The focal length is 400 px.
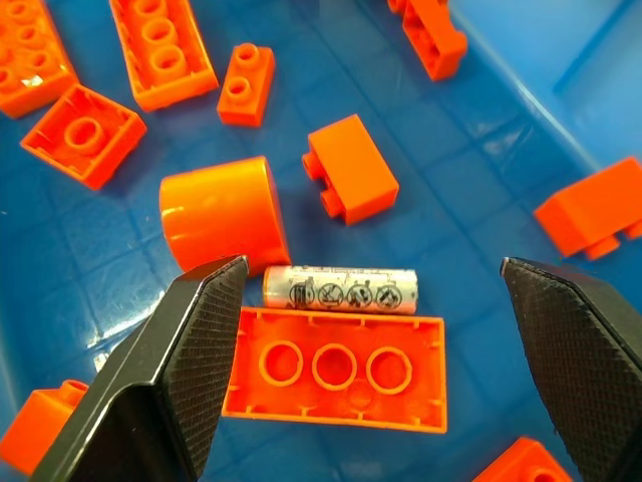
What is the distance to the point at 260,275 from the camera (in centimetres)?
13.9

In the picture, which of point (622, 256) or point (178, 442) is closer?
point (178, 442)

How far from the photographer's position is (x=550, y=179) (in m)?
0.15

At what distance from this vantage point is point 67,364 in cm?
13.4

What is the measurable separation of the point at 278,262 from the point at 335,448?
0.06m

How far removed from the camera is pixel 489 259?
0.455ft

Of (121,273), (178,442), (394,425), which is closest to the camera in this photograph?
(178,442)

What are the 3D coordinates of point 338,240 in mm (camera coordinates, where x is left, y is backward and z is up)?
(-8, -144, 0)

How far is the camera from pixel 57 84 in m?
0.17

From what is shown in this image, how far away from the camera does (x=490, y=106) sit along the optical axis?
15.9 centimetres

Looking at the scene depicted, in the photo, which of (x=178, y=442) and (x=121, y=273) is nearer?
(x=178, y=442)

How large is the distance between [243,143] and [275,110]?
0.02m

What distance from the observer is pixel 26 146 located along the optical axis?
14.6cm

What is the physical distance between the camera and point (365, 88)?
6.48 inches

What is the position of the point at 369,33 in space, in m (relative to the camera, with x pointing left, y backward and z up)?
(-0.024, -0.174, 0.092)

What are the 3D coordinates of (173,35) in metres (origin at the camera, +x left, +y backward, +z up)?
(0.061, -0.166, 0.087)

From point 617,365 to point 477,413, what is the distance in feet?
0.23

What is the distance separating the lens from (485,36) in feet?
0.55

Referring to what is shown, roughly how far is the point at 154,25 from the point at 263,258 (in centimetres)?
11.9

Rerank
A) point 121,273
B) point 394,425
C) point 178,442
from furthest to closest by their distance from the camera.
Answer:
point 121,273 → point 394,425 → point 178,442

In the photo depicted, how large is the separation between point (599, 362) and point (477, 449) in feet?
0.22

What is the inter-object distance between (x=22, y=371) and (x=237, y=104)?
12.1 cm
